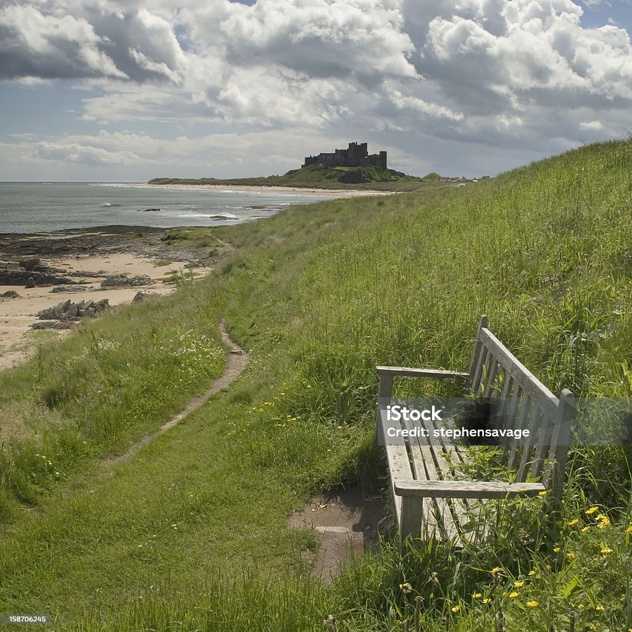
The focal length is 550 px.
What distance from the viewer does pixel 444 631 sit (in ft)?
8.86

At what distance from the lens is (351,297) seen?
9258 millimetres

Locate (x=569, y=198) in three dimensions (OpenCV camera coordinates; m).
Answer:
(4.66, -2.16, 10.09)

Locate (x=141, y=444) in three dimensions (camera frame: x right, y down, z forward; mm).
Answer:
(-2282, 1678, 7152)

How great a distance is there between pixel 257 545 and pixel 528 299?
4.02 m

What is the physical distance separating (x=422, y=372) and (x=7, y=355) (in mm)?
15428

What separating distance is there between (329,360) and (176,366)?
359 cm

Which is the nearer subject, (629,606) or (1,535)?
(629,606)

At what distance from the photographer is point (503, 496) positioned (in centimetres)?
325

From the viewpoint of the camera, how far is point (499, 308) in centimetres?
638

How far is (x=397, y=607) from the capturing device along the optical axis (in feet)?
9.93

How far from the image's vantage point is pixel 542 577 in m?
2.85

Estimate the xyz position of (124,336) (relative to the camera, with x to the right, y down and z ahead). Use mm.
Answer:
(-4155, 448, 11891)

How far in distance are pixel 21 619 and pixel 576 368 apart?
4.48 meters

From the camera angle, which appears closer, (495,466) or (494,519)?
(494,519)

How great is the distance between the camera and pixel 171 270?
30.9m

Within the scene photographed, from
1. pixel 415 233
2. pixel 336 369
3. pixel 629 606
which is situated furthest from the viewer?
pixel 415 233

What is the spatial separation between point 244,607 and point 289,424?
3.12m

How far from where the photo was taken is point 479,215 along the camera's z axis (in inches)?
472

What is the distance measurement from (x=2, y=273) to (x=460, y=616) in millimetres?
37490

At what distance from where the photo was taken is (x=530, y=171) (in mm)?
17109

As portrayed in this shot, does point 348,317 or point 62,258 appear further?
point 62,258

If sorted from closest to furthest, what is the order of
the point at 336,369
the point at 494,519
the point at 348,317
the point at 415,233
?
1. the point at 494,519
2. the point at 336,369
3. the point at 348,317
4. the point at 415,233
